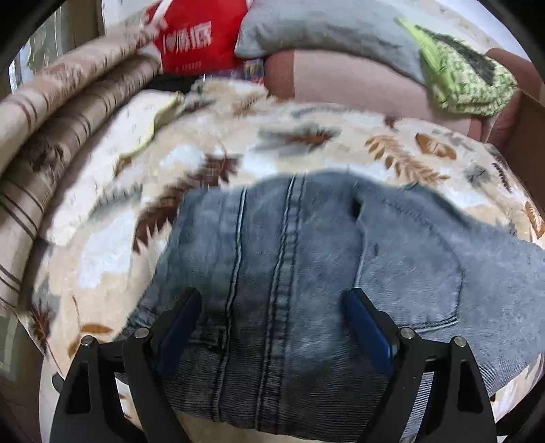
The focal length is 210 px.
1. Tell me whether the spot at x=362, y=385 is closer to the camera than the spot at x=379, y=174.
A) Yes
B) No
A
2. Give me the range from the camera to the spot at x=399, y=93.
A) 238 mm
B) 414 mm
B
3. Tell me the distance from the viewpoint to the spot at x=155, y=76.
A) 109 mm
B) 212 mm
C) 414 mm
C
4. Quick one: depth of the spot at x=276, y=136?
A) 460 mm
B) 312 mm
B
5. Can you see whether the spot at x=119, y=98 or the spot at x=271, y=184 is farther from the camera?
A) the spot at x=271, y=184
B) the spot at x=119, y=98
B
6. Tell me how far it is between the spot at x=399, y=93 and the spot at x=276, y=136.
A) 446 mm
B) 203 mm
A
